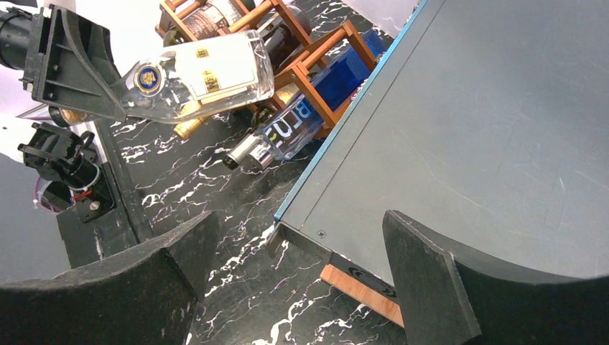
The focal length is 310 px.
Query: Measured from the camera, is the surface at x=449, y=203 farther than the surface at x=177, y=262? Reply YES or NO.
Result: YES
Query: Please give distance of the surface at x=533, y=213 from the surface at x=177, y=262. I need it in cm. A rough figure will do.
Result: 23 centimetres
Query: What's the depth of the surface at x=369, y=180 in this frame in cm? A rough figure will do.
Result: 23 centimetres
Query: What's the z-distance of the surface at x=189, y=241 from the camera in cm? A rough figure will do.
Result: 11 centimetres
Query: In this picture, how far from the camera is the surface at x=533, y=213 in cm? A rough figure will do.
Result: 21 centimetres
